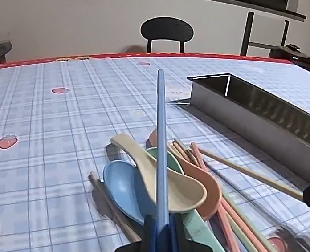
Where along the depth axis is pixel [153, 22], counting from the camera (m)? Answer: 1.238 m.
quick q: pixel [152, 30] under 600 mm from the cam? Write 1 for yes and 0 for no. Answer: 0
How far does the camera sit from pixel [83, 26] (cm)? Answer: 127.4 cm.
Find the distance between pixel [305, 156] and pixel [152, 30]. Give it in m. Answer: 1.118 m.
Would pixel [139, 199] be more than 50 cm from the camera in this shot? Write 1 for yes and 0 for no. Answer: 0
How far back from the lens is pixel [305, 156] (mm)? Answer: 264 mm.
